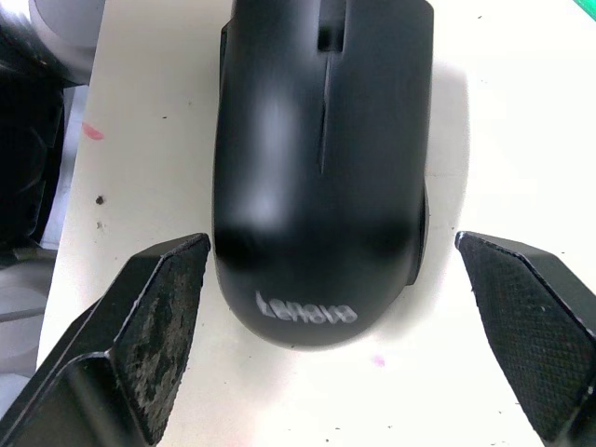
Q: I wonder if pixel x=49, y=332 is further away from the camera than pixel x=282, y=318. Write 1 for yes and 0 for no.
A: 1
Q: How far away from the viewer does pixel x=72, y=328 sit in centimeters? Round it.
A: 6
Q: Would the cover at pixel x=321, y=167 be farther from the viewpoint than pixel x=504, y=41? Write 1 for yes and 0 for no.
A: 0
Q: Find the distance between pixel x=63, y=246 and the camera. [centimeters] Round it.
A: 14
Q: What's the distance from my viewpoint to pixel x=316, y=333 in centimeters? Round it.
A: 10
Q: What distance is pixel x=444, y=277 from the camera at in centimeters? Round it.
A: 12
